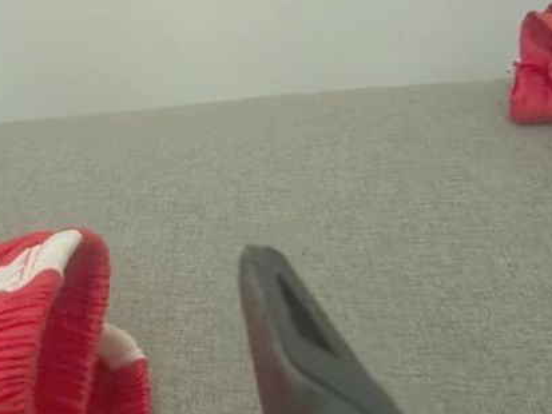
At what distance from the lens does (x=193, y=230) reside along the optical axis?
0.941 feet

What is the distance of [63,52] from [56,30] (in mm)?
21

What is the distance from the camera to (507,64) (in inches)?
23.87

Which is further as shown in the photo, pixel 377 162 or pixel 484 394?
pixel 377 162

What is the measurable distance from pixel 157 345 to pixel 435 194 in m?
0.145

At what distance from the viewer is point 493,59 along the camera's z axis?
603 millimetres

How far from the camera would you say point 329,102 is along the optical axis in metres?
0.425

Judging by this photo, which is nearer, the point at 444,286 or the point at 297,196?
the point at 444,286

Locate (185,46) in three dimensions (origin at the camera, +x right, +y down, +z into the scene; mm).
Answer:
(-81, -143, 587)

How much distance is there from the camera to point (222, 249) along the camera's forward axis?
273mm

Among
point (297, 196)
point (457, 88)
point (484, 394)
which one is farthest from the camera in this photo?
point (457, 88)

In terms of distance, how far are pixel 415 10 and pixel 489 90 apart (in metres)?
0.186

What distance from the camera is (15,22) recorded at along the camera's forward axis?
56.9cm

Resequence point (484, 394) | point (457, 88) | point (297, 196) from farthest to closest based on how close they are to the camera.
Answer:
point (457, 88) → point (297, 196) → point (484, 394)

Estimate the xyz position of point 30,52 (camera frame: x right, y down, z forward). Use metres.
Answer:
(-0.224, -0.144, 0.582)

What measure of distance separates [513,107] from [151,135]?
0.627 feet

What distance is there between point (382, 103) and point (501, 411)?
0.790 ft

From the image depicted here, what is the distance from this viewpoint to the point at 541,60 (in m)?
0.369

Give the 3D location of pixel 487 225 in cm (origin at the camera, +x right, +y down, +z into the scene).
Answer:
(8.2, 0.8, 28.4)

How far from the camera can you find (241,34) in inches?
23.05

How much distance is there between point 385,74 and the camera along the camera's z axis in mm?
607

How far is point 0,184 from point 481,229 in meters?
0.230
